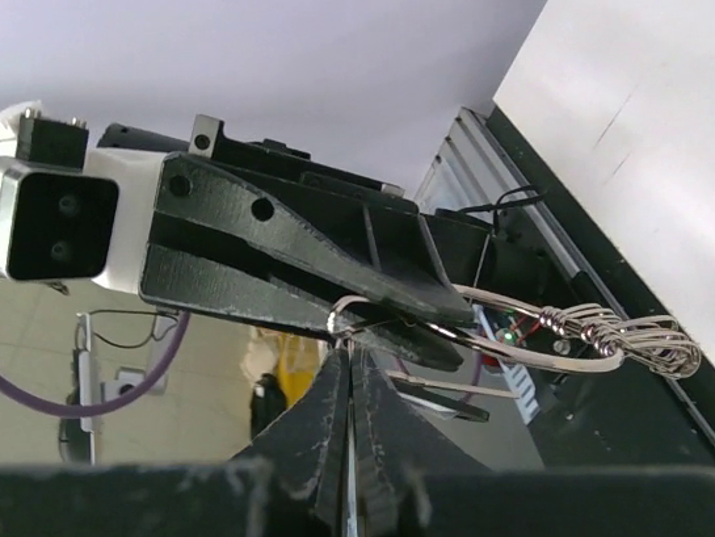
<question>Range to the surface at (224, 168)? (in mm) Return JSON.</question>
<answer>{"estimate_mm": 211}</answer>
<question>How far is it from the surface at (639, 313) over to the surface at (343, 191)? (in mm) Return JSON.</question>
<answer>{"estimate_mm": 291}</answer>
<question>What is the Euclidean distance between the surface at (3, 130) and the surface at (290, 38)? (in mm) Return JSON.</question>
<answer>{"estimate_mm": 506}</answer>
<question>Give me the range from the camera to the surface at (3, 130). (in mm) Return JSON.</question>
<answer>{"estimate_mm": 209}</answer>
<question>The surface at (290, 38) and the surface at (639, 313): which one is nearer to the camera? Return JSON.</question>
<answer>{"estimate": "surface at (639, 313)"}</answer>
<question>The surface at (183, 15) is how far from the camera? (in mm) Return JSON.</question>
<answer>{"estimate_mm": 633}</answer>
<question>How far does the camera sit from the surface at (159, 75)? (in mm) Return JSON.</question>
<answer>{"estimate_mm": 674}</answer>
